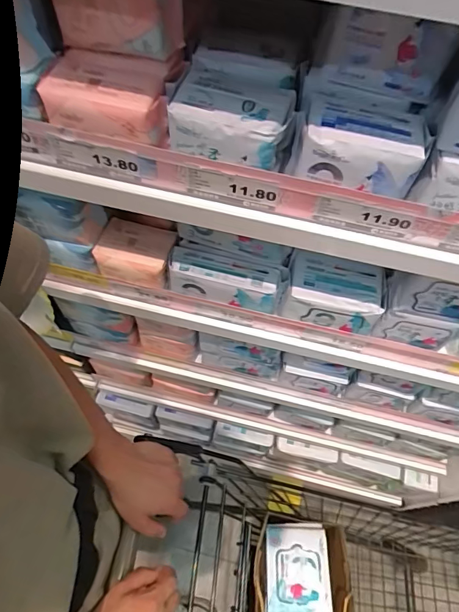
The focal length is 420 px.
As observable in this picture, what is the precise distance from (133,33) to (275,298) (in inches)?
13.33

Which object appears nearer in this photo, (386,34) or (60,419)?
(386,34)

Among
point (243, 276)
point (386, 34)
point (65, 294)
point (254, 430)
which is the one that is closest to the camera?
point (386, 34)

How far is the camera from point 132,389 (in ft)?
3.448

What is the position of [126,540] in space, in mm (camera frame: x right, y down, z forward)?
(-122, 280, 502)

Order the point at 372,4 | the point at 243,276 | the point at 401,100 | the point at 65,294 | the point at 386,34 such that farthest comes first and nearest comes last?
the point at 65,294
the point at 243,276
the point at 401,100
the point at 386,34
the point at 372,4

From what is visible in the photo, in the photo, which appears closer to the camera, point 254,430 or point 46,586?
point 46,586

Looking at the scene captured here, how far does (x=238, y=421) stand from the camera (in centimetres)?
105.5

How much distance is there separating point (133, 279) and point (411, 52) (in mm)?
416

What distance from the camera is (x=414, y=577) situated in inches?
34.36

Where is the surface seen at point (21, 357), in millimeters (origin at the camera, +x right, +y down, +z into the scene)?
(-167, 41, 338)

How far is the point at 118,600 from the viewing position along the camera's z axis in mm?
451

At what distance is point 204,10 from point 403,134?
0.249 m

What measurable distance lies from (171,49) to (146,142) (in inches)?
3.45

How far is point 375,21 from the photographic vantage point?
324mm

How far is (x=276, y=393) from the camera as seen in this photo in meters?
0.834

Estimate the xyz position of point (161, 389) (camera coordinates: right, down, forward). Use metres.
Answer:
(-0.164, 0.203, 1.018)

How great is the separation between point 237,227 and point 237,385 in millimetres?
471

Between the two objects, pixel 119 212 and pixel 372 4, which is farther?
pixel 119 212

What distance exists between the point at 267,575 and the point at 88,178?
64.7 cm

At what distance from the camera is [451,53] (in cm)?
33.2

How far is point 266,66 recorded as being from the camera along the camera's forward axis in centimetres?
39.4

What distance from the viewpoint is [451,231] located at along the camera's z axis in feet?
1.265
